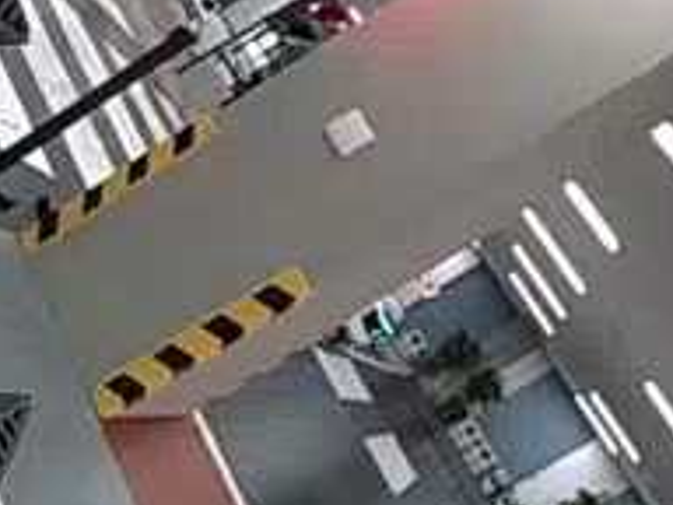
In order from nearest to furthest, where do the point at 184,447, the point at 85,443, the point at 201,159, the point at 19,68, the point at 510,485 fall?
the point at 85,443 < the point at 201,159 < the point at 184,447 < the point at 19,68 < the point at 510,485

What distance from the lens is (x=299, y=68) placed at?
2.548m

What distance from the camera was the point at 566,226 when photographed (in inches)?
298.76

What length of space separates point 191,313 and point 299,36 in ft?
22.073

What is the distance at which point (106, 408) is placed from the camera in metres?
2.474

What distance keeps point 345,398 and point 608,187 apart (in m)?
3.099

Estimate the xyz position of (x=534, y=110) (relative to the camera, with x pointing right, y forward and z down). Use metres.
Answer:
(0.600, 2.342, -0.436)

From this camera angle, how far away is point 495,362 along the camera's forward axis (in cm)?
1252.4

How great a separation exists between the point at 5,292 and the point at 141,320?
433 millimetres

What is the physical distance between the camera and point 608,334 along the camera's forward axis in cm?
863.1

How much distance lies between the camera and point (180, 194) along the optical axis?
2538 mm

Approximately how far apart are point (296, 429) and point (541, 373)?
831.1 cm

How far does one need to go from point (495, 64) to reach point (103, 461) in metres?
1.730

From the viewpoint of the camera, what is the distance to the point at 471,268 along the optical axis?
12560mm

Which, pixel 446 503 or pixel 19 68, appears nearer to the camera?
pixel 19 68

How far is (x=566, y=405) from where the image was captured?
498.50 inches

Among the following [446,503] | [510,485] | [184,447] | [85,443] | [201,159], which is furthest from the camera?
[510,485]

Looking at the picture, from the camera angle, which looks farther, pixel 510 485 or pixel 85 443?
pixel 510 485

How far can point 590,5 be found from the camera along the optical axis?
237.7 centimetres

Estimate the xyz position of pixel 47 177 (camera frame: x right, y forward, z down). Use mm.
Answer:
(-1276, 3269, -332)

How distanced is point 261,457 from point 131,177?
1959 mm

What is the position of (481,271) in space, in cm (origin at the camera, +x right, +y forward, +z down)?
(233.1, 1255.4, 29.9)

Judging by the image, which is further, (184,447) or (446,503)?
(446,503)
